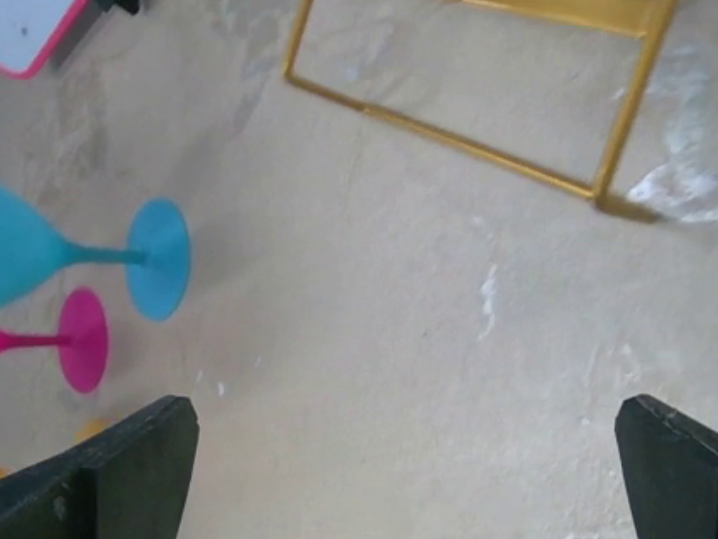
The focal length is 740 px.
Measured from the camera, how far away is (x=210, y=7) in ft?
1.437

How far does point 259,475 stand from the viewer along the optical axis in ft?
1.266

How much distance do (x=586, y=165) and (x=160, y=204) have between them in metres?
0.287

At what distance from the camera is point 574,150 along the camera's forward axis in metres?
0.265

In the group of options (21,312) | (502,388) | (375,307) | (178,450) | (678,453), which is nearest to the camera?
(678,453)

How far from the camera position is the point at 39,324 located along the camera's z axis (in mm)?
588

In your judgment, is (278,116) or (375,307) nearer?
(375,307)

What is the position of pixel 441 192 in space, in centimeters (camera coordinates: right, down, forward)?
(3.5, -3.2, 30.9)

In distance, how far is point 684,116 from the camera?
0.237m

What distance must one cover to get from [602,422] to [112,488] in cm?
18.8

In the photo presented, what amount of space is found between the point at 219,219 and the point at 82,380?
19.4cm

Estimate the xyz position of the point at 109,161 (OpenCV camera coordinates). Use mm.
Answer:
(-167, -71, 516)

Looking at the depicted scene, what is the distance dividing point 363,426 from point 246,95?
7.51 inches

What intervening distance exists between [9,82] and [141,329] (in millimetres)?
298

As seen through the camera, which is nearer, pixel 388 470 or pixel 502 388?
pixel 502 388

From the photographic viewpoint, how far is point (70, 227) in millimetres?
555

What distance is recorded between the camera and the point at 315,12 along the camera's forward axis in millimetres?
372

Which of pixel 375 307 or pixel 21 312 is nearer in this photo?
pixel 375 307

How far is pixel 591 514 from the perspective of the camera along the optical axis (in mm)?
250

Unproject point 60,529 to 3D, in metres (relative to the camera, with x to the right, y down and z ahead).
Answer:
(-0.038, 0.033, 0.093)

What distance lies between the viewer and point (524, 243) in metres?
0.279

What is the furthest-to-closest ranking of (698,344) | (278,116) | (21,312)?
(21,312)
(278,116)
(698,344)

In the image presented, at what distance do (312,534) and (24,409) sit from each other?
352 millimetres
